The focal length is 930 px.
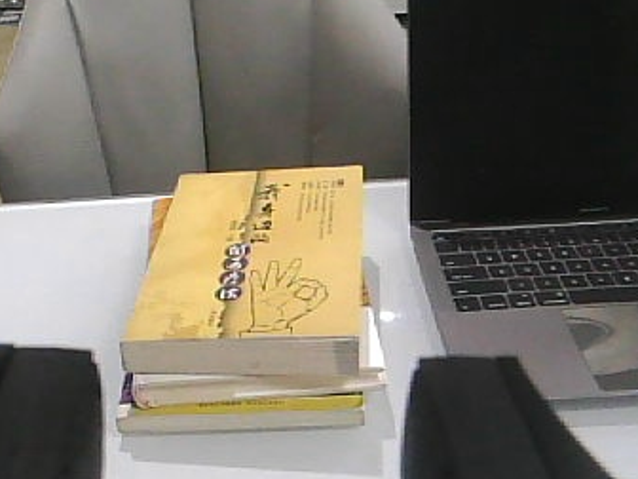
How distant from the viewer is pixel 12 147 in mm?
939

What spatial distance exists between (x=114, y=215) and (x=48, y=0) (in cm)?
32.8

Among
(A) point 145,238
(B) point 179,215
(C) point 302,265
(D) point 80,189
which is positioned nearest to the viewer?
(C) point 302,265

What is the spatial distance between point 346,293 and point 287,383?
66mm

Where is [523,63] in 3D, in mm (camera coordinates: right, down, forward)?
(154, -133, 713)

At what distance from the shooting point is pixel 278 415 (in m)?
0.576

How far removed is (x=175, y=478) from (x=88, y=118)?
0.573 m

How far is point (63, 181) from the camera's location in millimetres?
993

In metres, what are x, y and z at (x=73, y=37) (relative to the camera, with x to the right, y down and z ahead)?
(-0.269, -0.221, 0.999)

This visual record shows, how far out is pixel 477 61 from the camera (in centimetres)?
70.9

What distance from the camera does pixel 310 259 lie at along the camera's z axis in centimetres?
61.6

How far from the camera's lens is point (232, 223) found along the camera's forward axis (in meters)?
0.663

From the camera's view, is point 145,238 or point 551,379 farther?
point 145,238

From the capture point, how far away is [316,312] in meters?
0.569

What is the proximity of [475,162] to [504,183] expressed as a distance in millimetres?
30

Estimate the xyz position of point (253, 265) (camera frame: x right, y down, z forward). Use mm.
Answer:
(-44, 17, 617)

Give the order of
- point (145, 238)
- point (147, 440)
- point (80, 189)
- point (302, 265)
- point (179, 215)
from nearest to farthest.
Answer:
point (147, 440) → point (302, 265) → point (179, 215) → point (145, 238) → point (80, 189)

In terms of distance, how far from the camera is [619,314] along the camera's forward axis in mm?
656

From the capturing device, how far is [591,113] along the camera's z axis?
28.89 inches

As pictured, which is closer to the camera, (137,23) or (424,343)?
(424,343)

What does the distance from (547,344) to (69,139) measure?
587mm

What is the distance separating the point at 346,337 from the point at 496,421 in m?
0.453

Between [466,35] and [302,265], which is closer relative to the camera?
[302,265]
